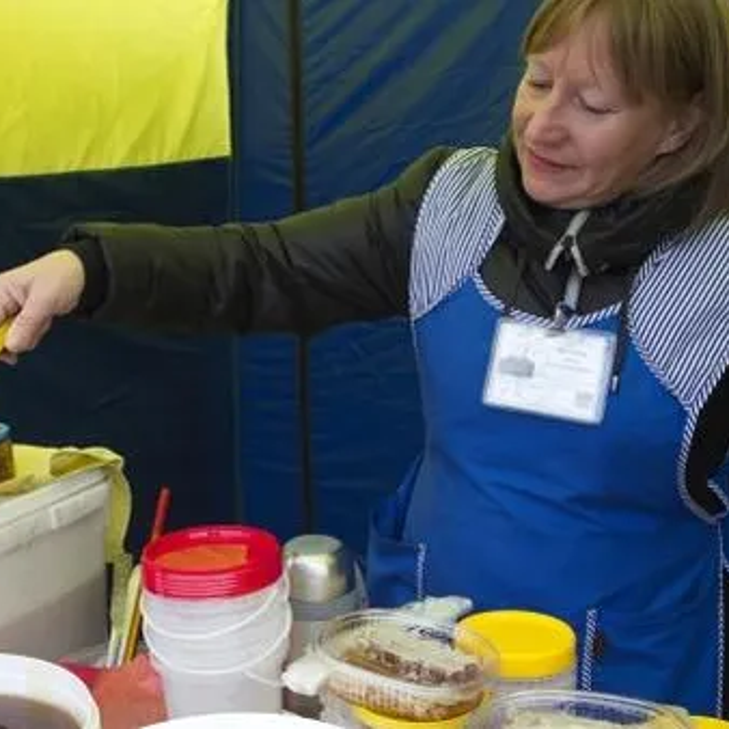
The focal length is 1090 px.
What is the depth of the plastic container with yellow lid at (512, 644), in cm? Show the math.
Edge pixels: (462, 628), (572, 628)
Real size ≈ 8.6 cm
Size in pixels = 572 − 462 = 110 px
Distance from the camera = focal length × real size / size in pixels = 1090 × 8.6 / 110 = 85.2 cm
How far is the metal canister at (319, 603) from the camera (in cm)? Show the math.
Edge pixels: (315, 533), (317, 716)
Real size ≈ 17.0 cm
Size in pixels = √((317 − 315)² + (716 − 533)²) = 183 px
Distance from the camera = focal length × real size / size in pixels = 1090 × 17.0 / 183 = 101.3 cm
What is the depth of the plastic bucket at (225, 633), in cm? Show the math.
Edge pixels: (216, 524), (216, 713)
Real size ≈ 15.5 cm
Size in pixels = 713 − 524 = 189 px
Distance from the camera = focal length × real size / size in pixels = 1090 × 15.5 / 189 = 89.4 cm
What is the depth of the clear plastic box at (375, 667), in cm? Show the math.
Edge pixels: (284, 672), (493, 663)
Real size ≈ 15.9 cm
Size in pixels = √((493 − 284)² + (672 − 663)²) = 209 px
Distance from the camera = focal length × real size / size in pixels = 1090 × 15.9 / 209 = 82.9 cm
